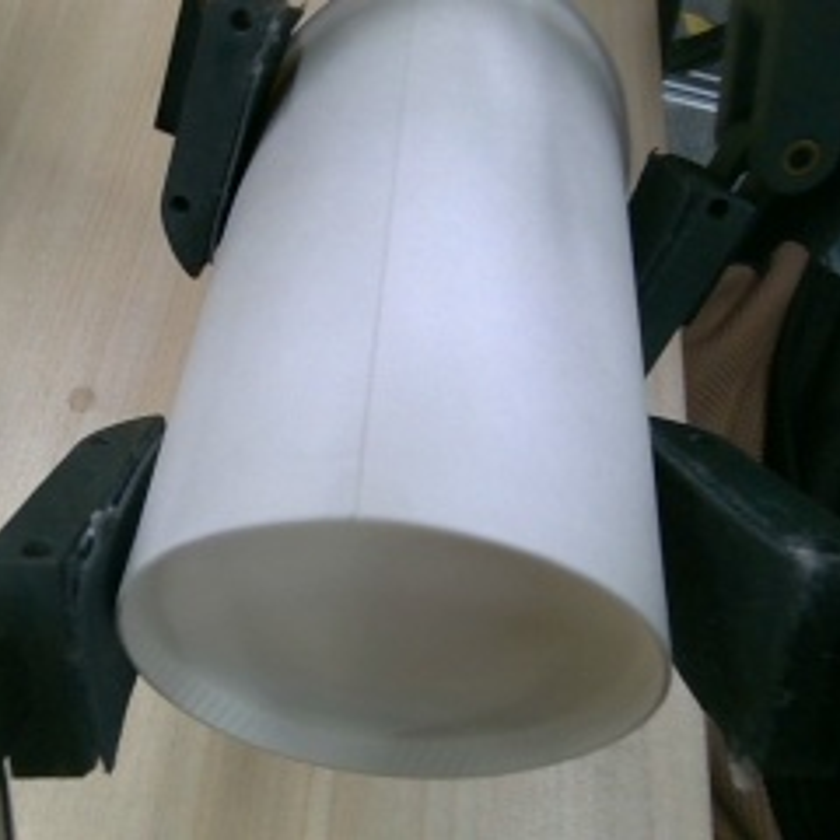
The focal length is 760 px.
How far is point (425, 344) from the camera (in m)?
0.06
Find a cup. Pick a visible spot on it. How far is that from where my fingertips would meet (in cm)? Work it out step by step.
Where the fingertips would meet: at (387, 470), depth ≈ 11.4 cm
Cup: at (404, 421), depth ≈ 6.0 cm
Ahead = object depth - fingertip depth = 6.0 - 11.4 = -5.4 cm
Right of the fingertips ≈ -0.3 cm
Down from the fingertips ≈ -0.7 cm
Straight-line distance = √(ahead² + right² + down²) = √((-5.4)² + (-0.3)² + (-0.7)²) = 5.5 cm
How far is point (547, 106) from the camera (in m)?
0.09
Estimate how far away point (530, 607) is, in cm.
6.1
